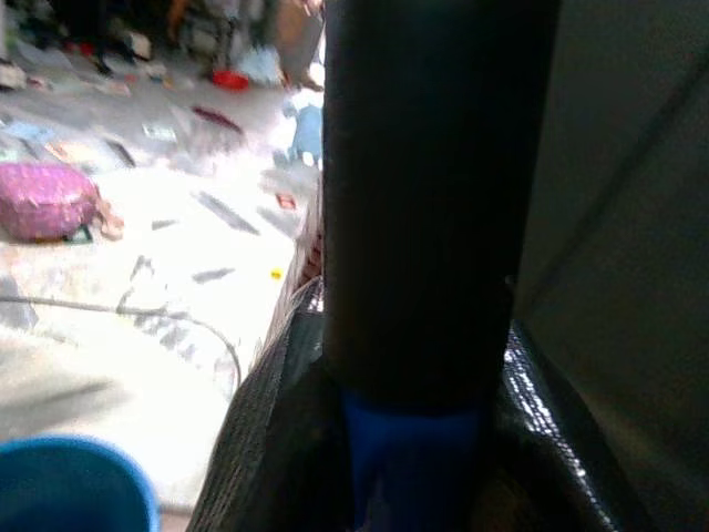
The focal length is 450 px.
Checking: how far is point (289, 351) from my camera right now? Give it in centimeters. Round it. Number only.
6
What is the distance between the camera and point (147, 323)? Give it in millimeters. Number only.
1117
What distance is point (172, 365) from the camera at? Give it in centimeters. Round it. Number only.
104
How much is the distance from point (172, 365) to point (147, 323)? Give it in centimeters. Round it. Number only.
15
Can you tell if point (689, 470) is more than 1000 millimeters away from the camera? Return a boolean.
false
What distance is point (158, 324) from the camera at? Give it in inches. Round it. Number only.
44
